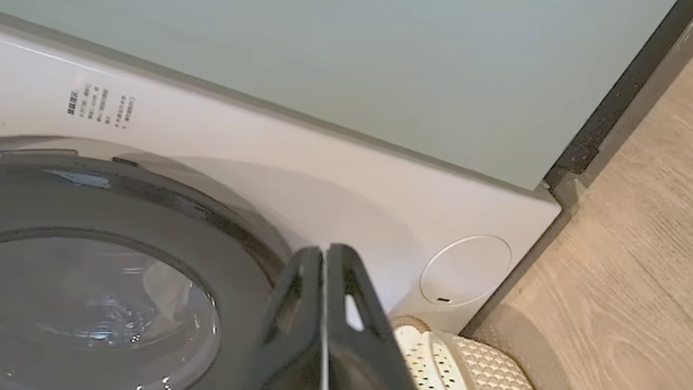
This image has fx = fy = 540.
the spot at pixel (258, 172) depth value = 46.1 centimeters.
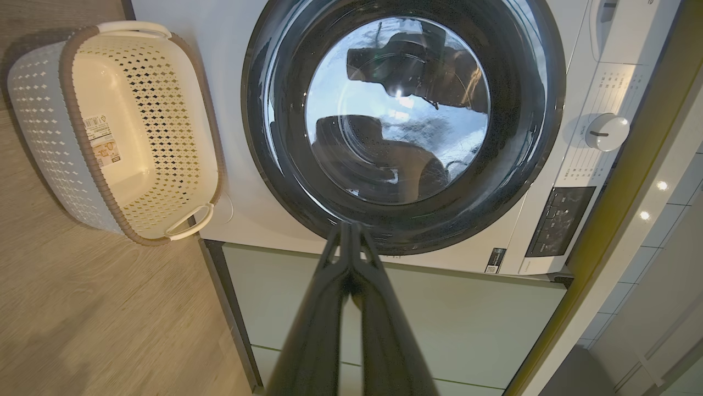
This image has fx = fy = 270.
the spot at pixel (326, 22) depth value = 38.0 centimeters.
